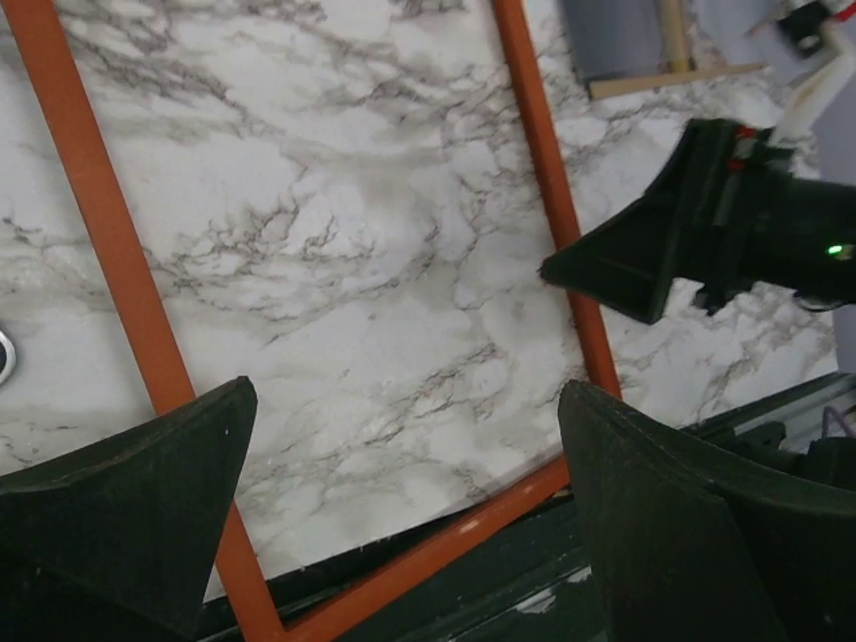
**Question:** fingers to the brown strip at [34, 20] how far
I need it in millimeters. No need to be exact. Tell me briefly.
**Answer:** Roughly 274mm.

